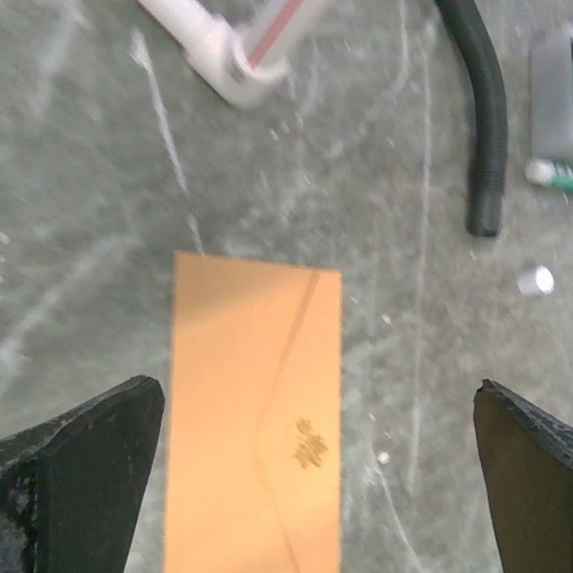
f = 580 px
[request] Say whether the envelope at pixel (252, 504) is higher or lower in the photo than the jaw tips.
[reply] lower
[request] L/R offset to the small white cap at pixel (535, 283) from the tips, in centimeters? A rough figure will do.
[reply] 16 centimeters to the right
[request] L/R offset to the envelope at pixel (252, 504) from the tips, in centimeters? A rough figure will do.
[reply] 5 centimeters to the left
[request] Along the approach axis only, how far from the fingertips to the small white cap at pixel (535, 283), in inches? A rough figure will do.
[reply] about 9 inches
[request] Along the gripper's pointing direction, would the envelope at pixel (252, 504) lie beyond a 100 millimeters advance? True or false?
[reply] false
